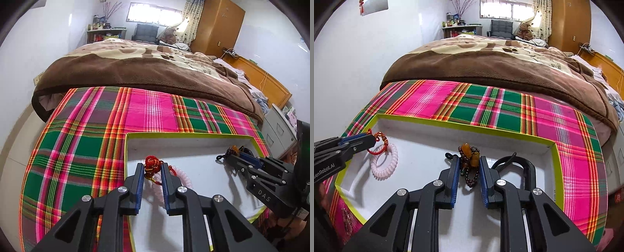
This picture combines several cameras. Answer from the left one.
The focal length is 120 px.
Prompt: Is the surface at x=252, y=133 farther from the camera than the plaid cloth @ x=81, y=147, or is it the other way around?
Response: surface at x=252, y=133

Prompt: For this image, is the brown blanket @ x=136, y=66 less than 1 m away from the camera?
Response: Yes

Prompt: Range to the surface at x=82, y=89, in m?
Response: 0.235

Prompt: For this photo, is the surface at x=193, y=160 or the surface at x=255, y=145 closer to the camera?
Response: surface at x=193, y=160

